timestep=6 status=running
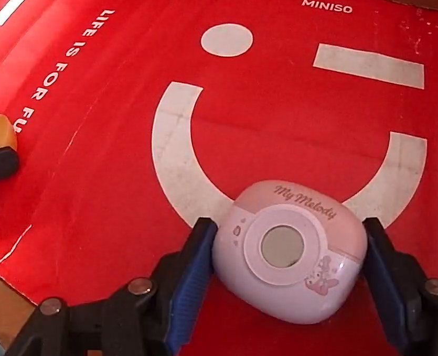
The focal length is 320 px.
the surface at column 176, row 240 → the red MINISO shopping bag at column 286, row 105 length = 0.083 m
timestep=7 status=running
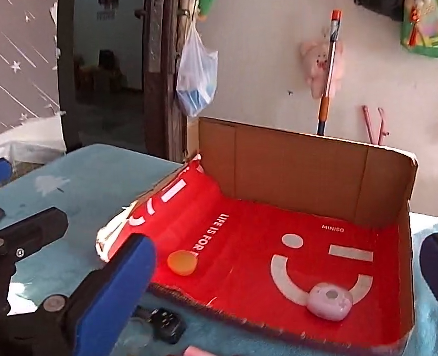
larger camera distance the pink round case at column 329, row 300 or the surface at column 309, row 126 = The surface at column 309, row 126
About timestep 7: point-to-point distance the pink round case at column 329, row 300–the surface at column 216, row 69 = 0.898 m
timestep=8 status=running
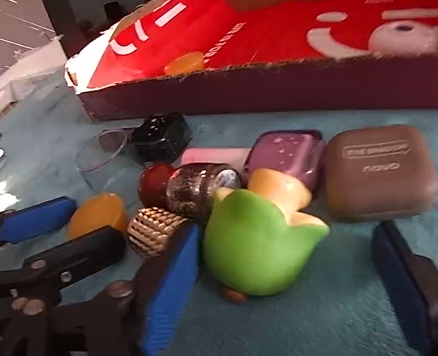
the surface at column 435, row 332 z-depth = 0.056 m
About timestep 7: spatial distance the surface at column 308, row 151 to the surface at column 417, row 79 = 0.978 m
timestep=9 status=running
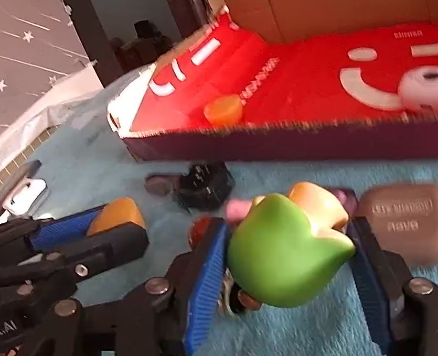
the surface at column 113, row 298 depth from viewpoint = 0.197 m
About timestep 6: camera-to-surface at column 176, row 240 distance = 0.132 m
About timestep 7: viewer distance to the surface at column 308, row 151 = 0.466 m
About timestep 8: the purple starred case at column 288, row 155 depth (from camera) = 0.142 m
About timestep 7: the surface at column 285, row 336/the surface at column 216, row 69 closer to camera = The surface at column 285, row 336
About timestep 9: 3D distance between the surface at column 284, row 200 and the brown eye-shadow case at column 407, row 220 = 0.071 m
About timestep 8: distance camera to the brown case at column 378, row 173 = 0.115 m
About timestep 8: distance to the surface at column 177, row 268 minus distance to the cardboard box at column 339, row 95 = -0.068 m
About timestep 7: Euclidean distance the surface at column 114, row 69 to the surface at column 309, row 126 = 3.580 m
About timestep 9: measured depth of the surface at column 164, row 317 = 0.074 m
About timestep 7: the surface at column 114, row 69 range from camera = 4.162 m
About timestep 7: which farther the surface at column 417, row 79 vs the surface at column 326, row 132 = The surface at column 326, row 132
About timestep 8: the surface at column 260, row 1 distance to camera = 0.386 m
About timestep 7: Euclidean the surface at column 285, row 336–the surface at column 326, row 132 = 1.213 m
